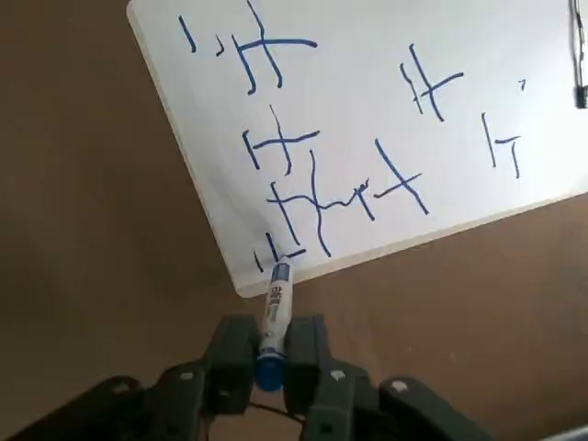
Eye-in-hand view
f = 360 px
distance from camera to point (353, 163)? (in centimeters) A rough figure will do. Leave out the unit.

26

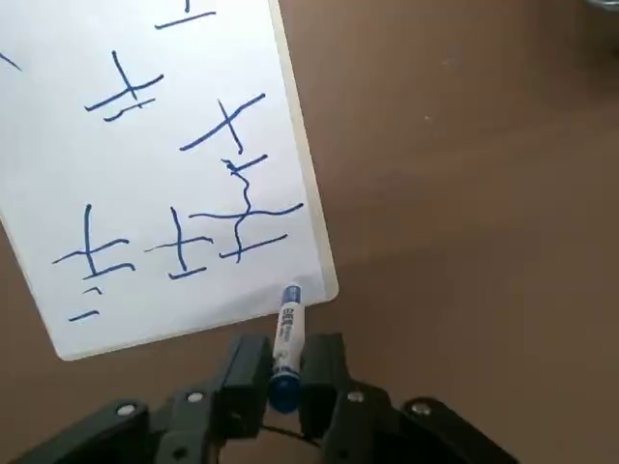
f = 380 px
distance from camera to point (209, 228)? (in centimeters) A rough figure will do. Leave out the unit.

28

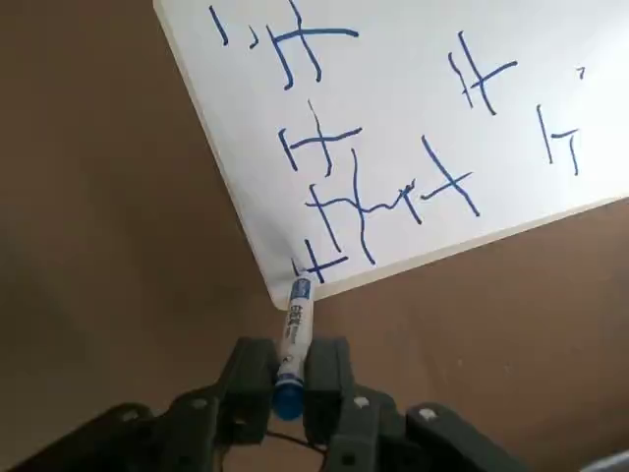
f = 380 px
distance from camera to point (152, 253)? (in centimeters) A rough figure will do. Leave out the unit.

27

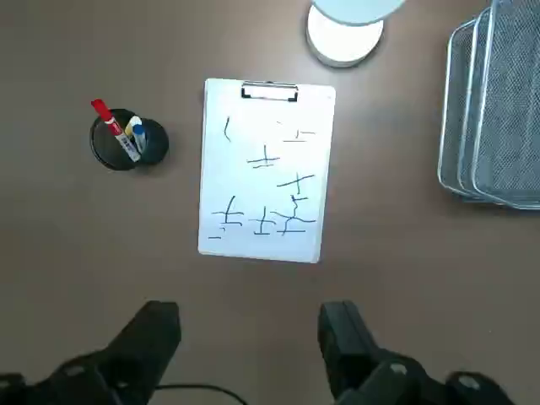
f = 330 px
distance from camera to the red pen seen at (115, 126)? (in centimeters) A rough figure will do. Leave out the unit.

48

